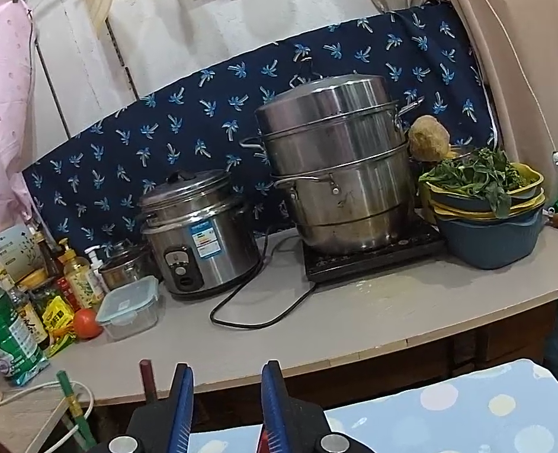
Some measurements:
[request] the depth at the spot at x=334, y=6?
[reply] 0.988 m
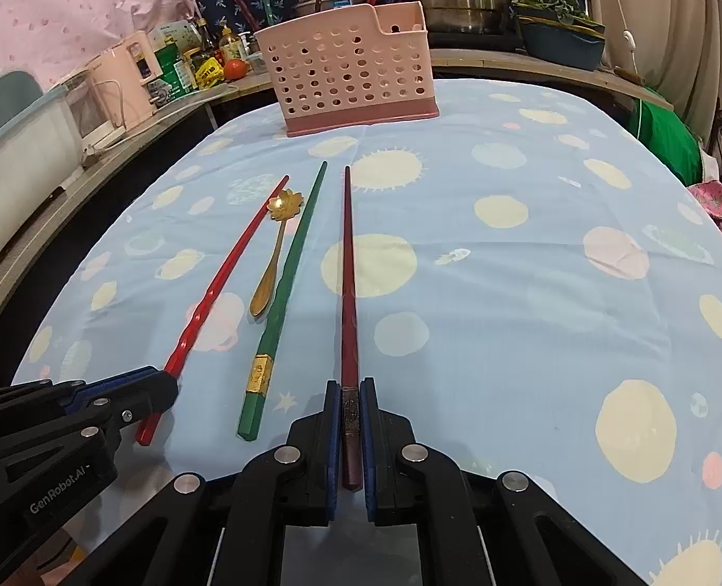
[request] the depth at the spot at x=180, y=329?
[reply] 0.174 m
